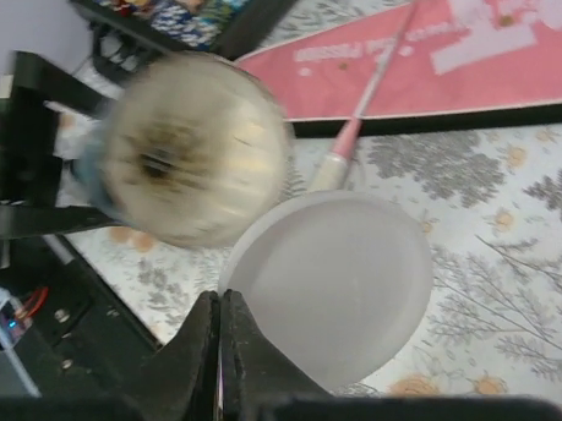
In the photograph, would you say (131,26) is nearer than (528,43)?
No

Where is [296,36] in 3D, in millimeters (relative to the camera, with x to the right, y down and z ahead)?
(16, -197, 614)

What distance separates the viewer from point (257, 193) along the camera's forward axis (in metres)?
0.193

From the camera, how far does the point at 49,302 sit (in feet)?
1.878

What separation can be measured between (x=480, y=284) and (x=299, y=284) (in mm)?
300

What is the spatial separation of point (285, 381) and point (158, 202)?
4.40 inches

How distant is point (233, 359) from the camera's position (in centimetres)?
9.3

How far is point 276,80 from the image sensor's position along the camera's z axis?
56.9cm

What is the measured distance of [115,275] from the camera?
561mm

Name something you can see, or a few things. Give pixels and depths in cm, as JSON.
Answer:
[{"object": "translucent white lid", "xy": [329, 289], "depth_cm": 16.8}]

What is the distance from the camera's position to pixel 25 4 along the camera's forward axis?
0.737 m

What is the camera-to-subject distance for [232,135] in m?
0.191

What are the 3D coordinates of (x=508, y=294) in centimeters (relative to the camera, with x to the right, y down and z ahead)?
(17.0, 6.4, 41.5)

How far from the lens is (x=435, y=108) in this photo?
493 millimetres

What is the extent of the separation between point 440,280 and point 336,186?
0.403ft

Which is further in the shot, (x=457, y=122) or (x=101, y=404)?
(x=457, y=122)

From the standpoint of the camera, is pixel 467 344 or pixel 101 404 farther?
pixel 467 344

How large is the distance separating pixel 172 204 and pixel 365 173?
13.56 inches
